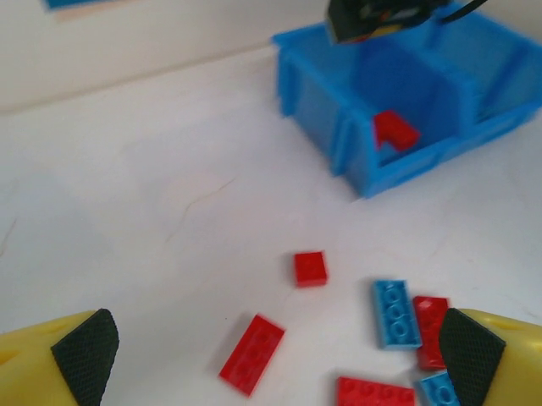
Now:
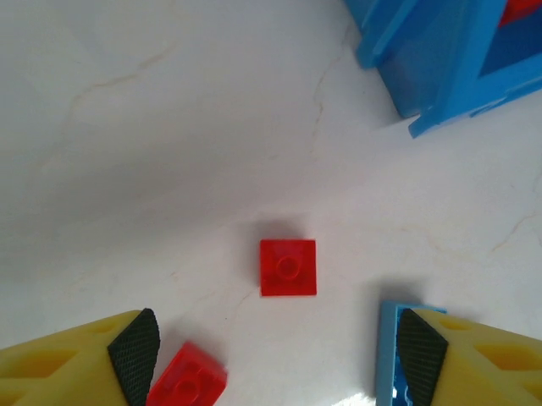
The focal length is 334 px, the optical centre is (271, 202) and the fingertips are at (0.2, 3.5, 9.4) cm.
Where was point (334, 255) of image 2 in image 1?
[336, 266]
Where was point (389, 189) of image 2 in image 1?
[361, 230]
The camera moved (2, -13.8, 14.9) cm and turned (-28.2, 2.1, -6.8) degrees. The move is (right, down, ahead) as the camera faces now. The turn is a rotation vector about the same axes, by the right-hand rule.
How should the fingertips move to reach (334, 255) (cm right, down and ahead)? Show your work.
In image 1: (336, 266)
Lens distortion: small
Corrected for the turn = (336, 266) rotated by (28.2, -2.1, 6.8) degrees = (326, 105)
Shift in y = 105 - 255 = -150 px
Pixels from centre = 105 - 202 = -97 px
Depth = (focal length * move down - pixels from centre * move ahead) / shift = (334 * (-13.8) - (-97) * 14.9) / (-150) = (-4609.2 - (-1445.3)) / (-150) = -3163.9 / (-150) = 21.1 cm
Right of the camera = (x - centre x) * depth / focal length = (334 - 271) * 21.1 / 334 = 4.0 cm
Down from the camera = (y - centre y) * depth / focal length = (255 - 202) * 21.1 / 334 = 3.3 cm
From the fingertips = (right, down, depth) - fingertips = (4.0, 3.3, 21.1) - (0.2, 3.5, 9.4) = (3.8, -0.2, 11.7) cm
Would closing now pinch that exact spot? no
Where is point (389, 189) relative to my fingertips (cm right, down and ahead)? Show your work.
In image 1: (361, 230)
Lens distortion: small
Corrected for the turn = (361, 230) rotated by (28.2, -2.1, 6.8) degrees = (360, 69)
Shift in y = 69 - 189 = -120 px
Pixels from centre = 69 - 202 = -133 px
Depth = (focal length * move down - pixels from centre * move ahead) / shift = (334 * (-13.8) - (-133) * 14.9) / (-120) = (-4609.2 - (-1981.7)) / (-120) = -2627.5 / (-120) = 21.9 cm
Right of the camera = (x - centre x) * depth / focal length = (389 - 271) * 21.9 / 334 = 7.7 cm
Down from the camera = (y - centre y) * depth / focal length = (189 - 202) * 21.9 / 334 = -0.9 cm
From the fingertips = (right, down, depth) - fingertips = (7.7, -0.9, 21.9) - (0.2, 3.5, 9.4) = (7.5, -4.4, 12.5) cm
Would closing now pinch that exact spot? no
